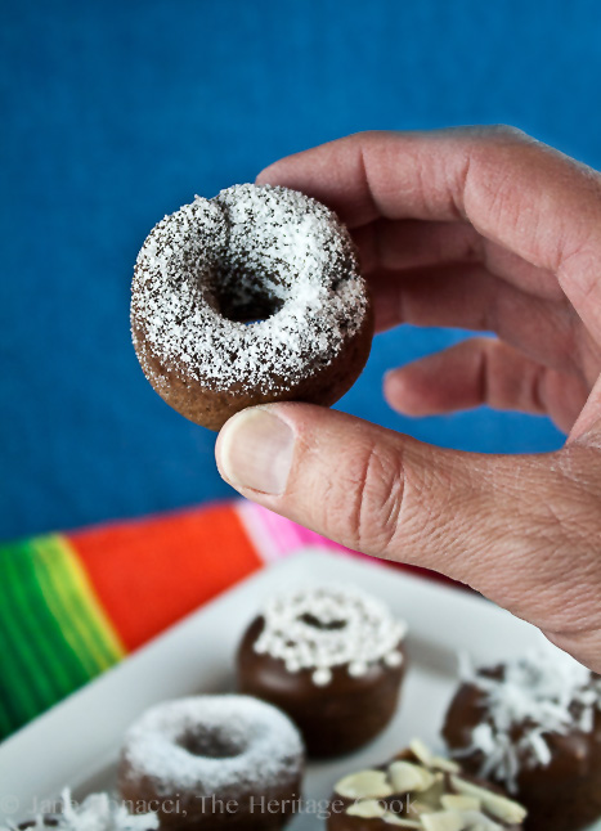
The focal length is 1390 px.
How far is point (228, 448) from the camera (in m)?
0.278
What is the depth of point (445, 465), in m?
0.273
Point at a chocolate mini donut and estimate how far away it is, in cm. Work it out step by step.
Location: (250, 305)
Opposite edges: (134, 333), (360, 277)
Size in the image = √((360 − 134)² + (333 − 277)²) = 233 px
Real size ≈ 4.8 cm
Depth = focal length × real size ÷ size in the image = 1390 × 4.8 ÷ 233 = 28.6 cm
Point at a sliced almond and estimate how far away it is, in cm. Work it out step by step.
Location: (364, 785)
Opposite edges: (335, 786), (389, 784)
Size in the image = √((389 − 335)² + (786 − 784)²) = 54 px
Real size ≈ 1.3 cm
Depth = focal length × real size ÷ size in the image = 1390 × 1.3 ÷ 54 = 33.5 cm
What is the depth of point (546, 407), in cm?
40.8
